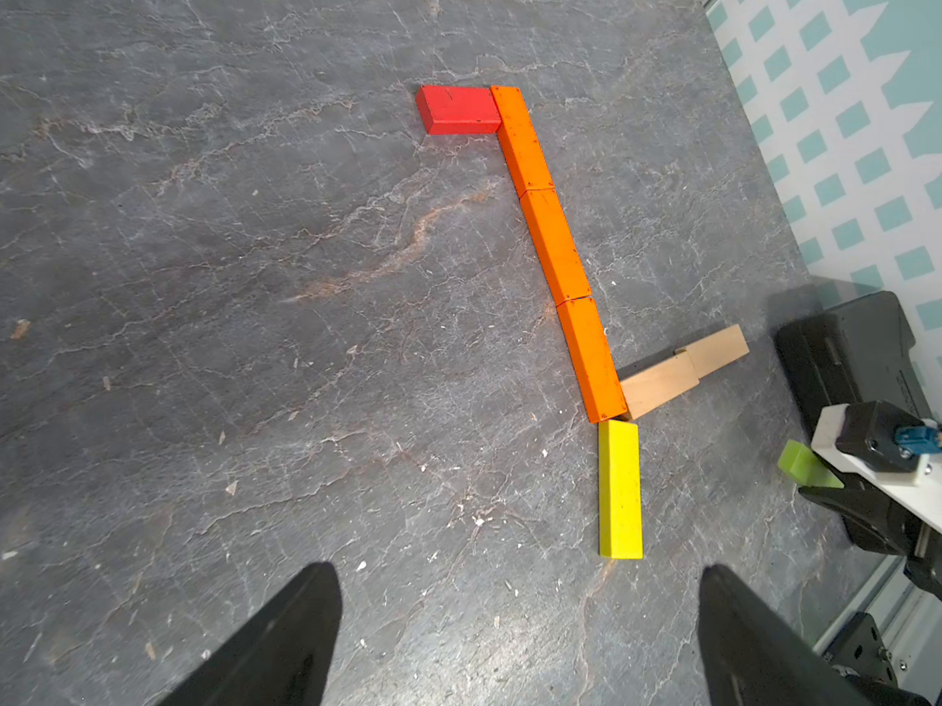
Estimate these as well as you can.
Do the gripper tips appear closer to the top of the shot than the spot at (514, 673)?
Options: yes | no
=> yes
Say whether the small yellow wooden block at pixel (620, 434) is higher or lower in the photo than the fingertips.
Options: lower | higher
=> higher
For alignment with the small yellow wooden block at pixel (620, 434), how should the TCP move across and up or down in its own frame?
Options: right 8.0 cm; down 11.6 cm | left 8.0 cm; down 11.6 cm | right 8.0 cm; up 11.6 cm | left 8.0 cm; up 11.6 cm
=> right 8.0 cm; down 11.6 cm
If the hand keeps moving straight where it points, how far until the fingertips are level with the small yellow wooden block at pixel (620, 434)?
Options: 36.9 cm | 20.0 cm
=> 20.0 cm
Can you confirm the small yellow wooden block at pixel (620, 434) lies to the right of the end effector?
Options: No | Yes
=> Yes
